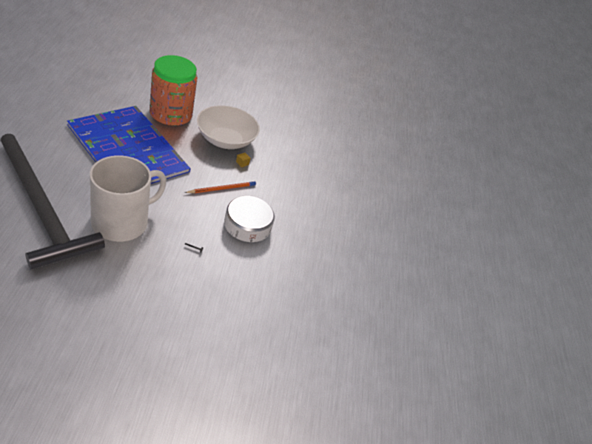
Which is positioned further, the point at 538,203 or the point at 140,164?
the point at 538,203

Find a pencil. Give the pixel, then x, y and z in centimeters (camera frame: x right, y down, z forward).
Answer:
(222, 187), at (-13.6, -6.3, 107.1)

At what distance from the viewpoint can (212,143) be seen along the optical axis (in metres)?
1.133

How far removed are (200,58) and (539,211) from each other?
2.777 feet

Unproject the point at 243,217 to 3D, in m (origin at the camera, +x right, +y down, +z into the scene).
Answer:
(-0.090, -0.007, 0.987)

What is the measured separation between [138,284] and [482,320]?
575 millimetres

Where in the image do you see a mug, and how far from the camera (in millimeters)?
(121, 208), 884 millimeters

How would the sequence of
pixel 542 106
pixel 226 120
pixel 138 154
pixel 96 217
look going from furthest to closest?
pixel 542 106 > pixel 226 120 > pixel 138 154 > pixel 96 217

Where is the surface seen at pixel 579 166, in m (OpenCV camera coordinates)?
(0.699, -0.138, 1.435)

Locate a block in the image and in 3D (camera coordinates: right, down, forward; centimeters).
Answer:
(243,160), at (-10.2, -11.9, 112.1)

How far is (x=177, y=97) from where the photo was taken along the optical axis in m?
1.125

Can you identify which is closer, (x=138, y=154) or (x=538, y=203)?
(x=138, y=154)

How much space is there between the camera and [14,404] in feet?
2.351

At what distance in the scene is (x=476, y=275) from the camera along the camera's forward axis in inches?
42.20

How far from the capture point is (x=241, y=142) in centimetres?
118.3

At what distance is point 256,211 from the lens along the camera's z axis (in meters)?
1.006

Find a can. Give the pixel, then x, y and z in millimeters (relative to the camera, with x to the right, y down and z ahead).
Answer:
(249,219), at (-80, -4, 988)

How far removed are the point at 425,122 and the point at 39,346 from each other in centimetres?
100.2

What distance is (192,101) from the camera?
1160 mm

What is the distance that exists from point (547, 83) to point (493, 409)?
3.908 feet

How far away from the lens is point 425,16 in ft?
6.157
